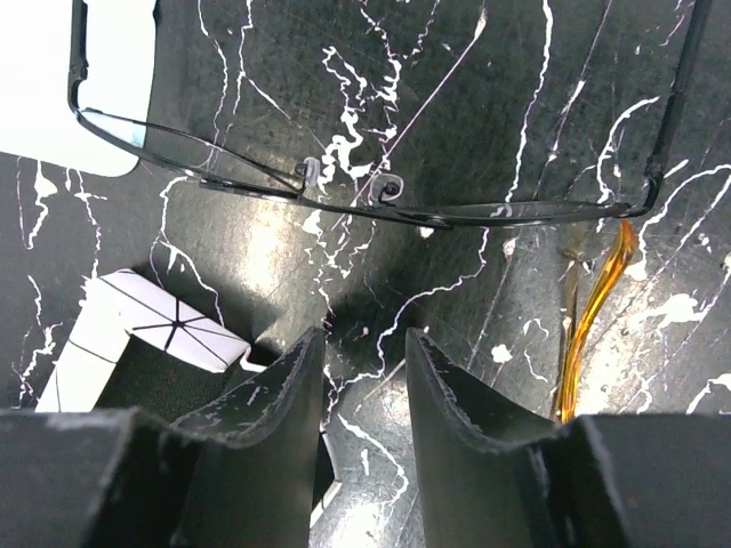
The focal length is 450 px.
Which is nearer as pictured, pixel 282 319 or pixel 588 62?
pixel 588 62

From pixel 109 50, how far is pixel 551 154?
0.469 ft

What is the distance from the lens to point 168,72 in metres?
0.141

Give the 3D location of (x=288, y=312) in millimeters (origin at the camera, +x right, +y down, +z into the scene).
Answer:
(-28, 12, 156)

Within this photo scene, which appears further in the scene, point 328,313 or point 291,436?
point 328,313

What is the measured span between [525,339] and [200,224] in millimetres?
116

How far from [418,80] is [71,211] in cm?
12.8

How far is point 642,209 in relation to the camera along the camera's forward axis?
0.437 feet

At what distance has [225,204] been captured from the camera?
5.89 inches

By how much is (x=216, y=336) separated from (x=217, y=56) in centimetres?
9.1

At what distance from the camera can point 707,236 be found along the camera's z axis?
133 mm

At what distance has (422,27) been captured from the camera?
129 mm

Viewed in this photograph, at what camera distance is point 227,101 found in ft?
0.464

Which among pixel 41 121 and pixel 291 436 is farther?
pixel 41 121

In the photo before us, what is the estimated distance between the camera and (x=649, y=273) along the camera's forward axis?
0.137 metres

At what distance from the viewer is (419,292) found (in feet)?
0.487

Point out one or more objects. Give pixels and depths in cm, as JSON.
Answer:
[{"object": "spectacles", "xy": [388, 192], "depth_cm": 14.2}, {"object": "sunglasses", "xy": [594, 304], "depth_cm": 14.1}]

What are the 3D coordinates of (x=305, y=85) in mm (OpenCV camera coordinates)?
(-20, -60, 137)
